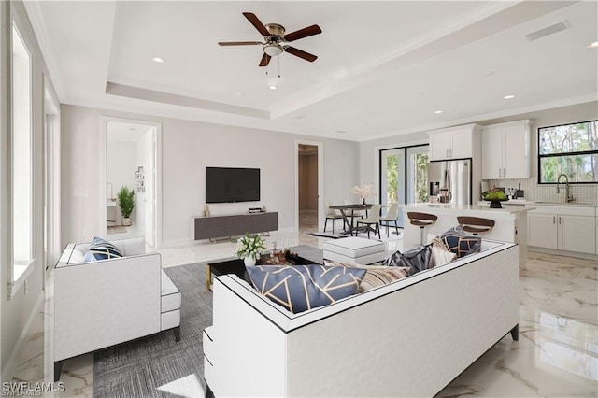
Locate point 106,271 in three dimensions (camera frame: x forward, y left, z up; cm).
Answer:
(188, 123, -46)

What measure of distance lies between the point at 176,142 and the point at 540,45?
18.6ft

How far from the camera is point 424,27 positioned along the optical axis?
3016mm

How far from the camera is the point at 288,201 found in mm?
7457

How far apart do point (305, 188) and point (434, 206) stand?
27.7ft

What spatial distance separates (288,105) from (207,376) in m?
4.81

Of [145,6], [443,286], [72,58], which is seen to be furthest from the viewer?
[72,58]

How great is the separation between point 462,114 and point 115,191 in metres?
9.49

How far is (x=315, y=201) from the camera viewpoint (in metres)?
12.5

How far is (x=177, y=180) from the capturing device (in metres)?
5.81

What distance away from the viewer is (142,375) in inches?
73.5

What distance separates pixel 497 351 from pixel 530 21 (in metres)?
2.82

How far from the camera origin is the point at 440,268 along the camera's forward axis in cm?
152

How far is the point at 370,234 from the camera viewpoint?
7422 millimetres

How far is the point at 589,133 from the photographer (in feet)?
16.1

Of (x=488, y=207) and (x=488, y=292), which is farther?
(x=488, y=207)

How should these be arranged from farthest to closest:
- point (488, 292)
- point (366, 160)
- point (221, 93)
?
point (366, 160)
point (221, 93)
point (488, 292)

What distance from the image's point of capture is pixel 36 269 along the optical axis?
283 cm

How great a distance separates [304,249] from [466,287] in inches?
153

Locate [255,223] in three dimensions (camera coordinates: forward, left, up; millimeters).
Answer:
(6434, 955, -544)

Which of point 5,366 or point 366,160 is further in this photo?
point 366,160

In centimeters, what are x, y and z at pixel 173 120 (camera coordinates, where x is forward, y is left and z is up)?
(571, 245, 152)

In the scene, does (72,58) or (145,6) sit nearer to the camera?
(145,6)
